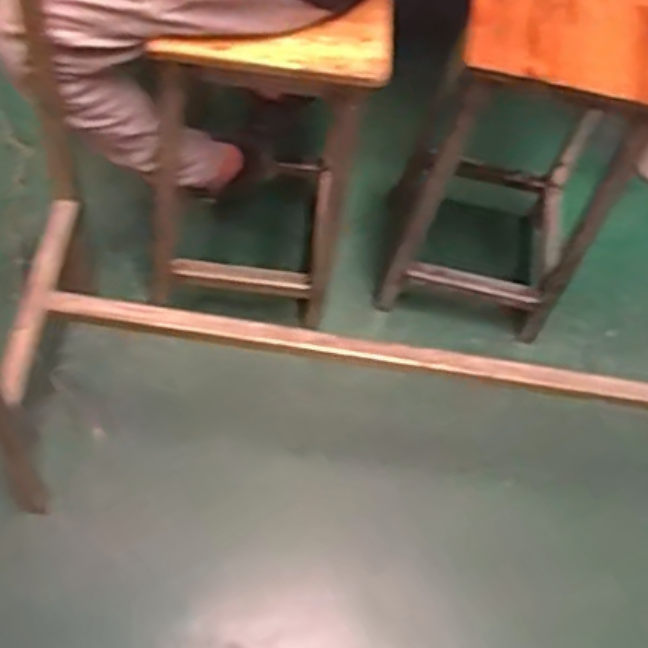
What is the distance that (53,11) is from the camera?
1031mm

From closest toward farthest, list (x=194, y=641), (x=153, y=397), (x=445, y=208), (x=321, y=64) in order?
(x=321, y=64) < (x=194, y=641) < (x=153, y=397) < (x=445, y=208)

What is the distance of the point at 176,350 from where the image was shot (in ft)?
4.906

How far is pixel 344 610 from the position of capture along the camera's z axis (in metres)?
1.360

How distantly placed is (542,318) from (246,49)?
0.796 metres

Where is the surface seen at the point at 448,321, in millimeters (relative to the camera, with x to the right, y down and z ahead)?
(233, -4, 1627)

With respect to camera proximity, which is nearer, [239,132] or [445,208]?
[239,132]

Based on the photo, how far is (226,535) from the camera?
1.416 meters

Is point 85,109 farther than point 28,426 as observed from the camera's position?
No

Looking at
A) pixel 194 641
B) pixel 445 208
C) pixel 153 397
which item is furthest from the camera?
pixel 445 208

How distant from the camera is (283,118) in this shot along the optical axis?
1.550 m

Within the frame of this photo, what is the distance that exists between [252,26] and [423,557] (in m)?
0.857

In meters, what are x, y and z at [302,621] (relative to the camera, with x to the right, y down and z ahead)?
(-0.034, 0.461, 1.348)

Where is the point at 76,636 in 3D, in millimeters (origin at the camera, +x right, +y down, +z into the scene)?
(-379, 479, 1323)

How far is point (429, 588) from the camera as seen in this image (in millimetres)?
1391

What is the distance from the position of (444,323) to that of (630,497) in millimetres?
443

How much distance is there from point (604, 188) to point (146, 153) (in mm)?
685

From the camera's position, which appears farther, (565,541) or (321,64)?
(565,541)

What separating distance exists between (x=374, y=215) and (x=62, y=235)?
616 mm

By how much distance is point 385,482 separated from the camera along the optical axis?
4.814 feet

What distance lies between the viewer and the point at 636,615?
1.402m

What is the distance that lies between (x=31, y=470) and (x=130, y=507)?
17.6 cm

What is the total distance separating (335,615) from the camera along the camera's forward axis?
1.356m
